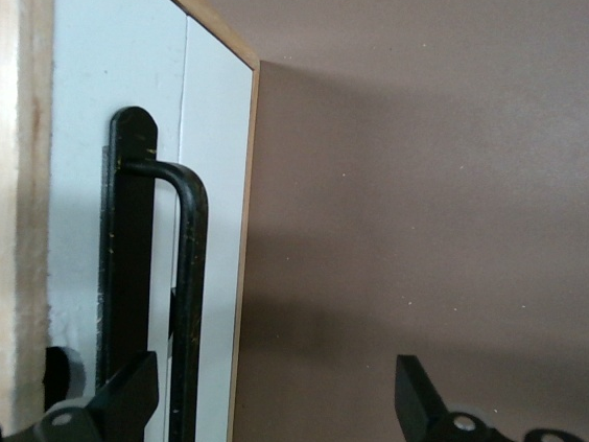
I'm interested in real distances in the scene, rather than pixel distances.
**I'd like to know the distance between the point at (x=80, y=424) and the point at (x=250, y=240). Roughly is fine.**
around 224 millimeters

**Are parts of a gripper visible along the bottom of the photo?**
Yes, dark gripper parts are visible along the bottom of the photo.

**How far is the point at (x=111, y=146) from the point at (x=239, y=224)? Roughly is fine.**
around 159 millimeters

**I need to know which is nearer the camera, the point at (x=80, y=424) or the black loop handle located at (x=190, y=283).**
the point at (x=80, y=424)

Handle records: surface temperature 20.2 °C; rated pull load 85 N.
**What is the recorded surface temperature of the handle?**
20.2 °C

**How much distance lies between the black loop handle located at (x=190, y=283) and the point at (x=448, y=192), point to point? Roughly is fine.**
around 202 millimeters

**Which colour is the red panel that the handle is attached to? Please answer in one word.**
White

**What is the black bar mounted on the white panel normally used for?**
Pulling something open or closed

